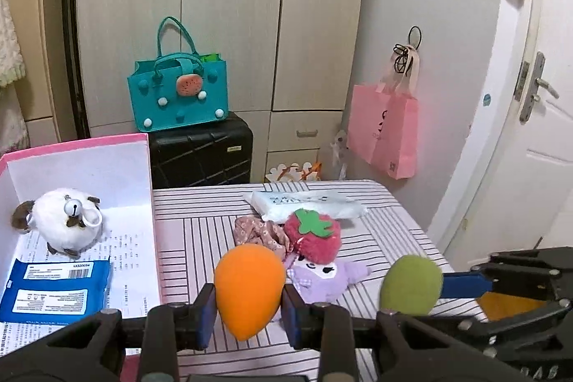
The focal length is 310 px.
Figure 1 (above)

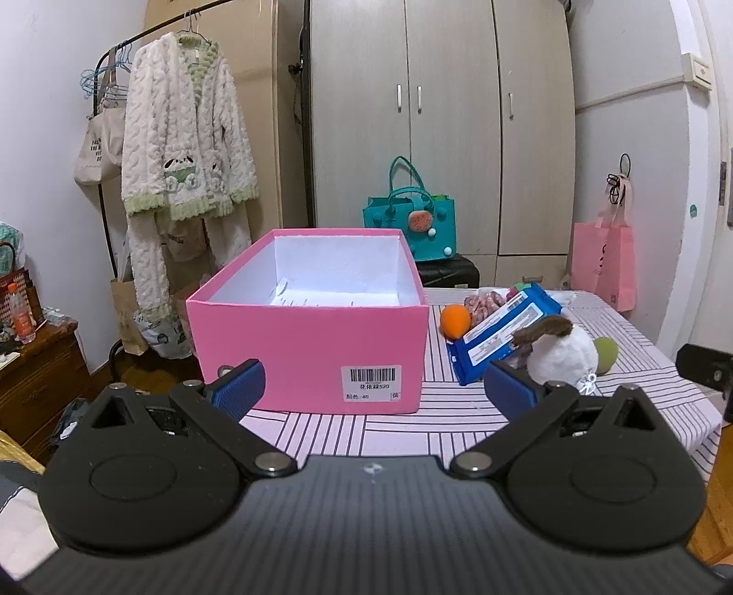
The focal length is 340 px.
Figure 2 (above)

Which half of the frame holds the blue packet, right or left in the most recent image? Right.
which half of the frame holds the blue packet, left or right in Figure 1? Left.
